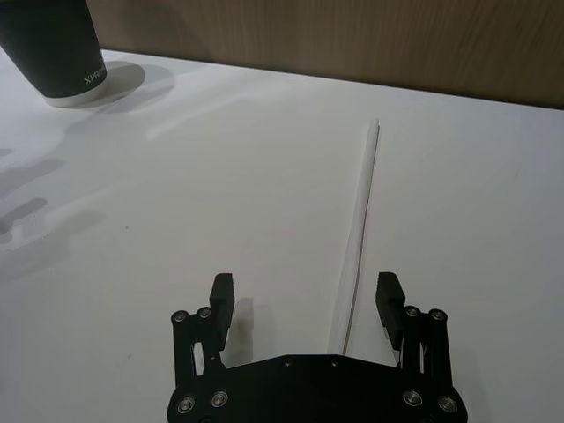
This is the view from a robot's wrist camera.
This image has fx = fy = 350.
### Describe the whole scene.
A black two-fingered gripper reaches over a white surface where a long, thin white stick resembling a straw lies. A dark cup with pale lettering stands in the upper left corner, partly cut off by the edge of the photo. A brown panel with a wood-like grain runs along the back, and soft shadows fall on the left side of the surface.

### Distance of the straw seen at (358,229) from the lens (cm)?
22.6

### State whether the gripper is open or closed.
The gripper is open, with a gap between its two fingers.

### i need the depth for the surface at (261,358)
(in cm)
17.3

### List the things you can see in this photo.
A dark cup, a long thin white stick that looks like a straw, a white table, a brown wood-look panel and a black gripper are in view.

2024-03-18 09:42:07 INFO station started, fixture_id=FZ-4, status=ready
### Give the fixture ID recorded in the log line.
FZ-4

